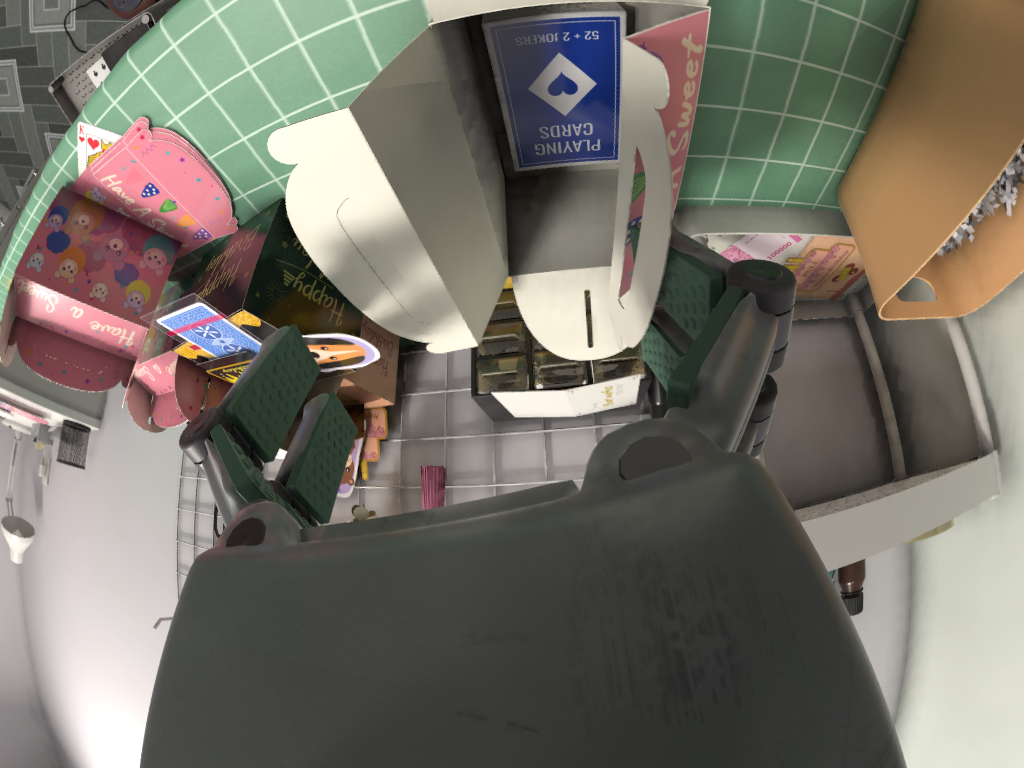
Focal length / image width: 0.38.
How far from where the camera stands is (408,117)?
83 millimetres

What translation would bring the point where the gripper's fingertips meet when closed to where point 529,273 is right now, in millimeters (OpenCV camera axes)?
(22, -41, 64)

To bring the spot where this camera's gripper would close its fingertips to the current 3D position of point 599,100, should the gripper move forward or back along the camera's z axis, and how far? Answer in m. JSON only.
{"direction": "forward", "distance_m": 0.020}

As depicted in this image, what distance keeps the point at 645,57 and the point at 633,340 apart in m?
0.098

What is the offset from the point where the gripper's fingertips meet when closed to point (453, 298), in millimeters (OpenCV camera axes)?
(-9, -16, 14)

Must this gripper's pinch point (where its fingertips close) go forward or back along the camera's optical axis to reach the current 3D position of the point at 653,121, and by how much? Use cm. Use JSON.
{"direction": "back", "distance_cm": 6.3}

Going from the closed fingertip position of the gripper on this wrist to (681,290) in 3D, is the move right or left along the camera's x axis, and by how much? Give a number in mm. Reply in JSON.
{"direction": "right", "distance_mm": 54}

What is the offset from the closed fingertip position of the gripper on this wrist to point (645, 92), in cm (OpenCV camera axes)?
(4.1, -4.6, -6.5)

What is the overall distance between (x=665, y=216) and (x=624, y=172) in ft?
0.093

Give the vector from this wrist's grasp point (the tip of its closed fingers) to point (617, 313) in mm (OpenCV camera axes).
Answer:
(56, -14, 27)

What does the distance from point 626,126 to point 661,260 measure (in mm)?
36

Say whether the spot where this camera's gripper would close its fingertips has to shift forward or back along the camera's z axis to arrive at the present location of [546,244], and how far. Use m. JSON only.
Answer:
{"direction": "forward", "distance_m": 0.069}

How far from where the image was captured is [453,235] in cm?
12.7

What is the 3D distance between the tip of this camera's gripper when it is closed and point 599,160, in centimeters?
13.5

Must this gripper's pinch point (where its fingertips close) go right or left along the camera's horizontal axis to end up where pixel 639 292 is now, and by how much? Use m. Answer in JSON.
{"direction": "right", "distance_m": 0.052}

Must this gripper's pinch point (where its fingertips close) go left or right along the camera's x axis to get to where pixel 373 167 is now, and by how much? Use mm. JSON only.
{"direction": "left", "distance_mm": 21}

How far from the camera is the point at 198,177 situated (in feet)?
0.563

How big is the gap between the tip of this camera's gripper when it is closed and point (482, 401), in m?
0.195

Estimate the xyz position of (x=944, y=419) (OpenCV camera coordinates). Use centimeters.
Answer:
(42.3, 3.5, 20.9)

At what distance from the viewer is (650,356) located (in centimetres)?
12.6
